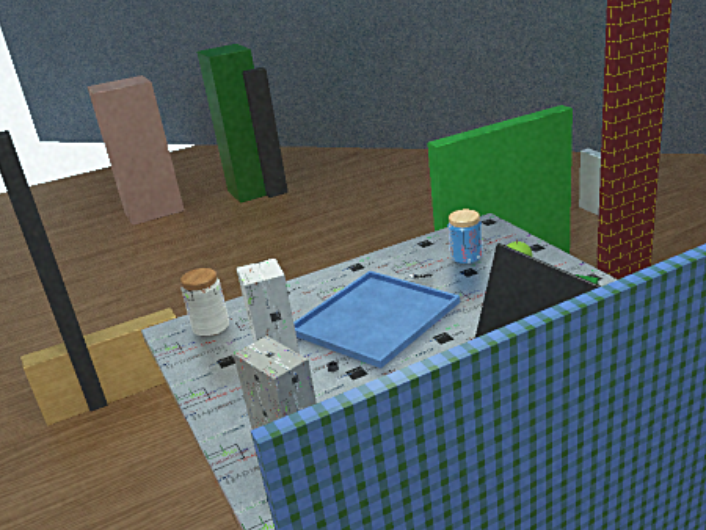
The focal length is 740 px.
> Next, the distance between the jar located at (465, 235) and the tray located at (375, 317).
0.28 m
> Next, the distance between the spot at pixel (490, 290) and the box located at (273, 381).
0.43 m
> Next, the distance between the spot at pixel (441, 295) and the spot at pixel (416, 322).
0.10 m
> Next, the distance between the spot at pixel (190, 289) and the spot at pixel (291, 337).
0.27 m
> Next, the distance between the spot at pixel (207, 304) and the spot at pixel (382, 337).
0.34 m
> Camera distance of the jar located at (465, 235)?
1.58 m
> I need to know if the tray located at (375, 317) is closer than 0.7 m to the camera. Reply YES or NO.
NO
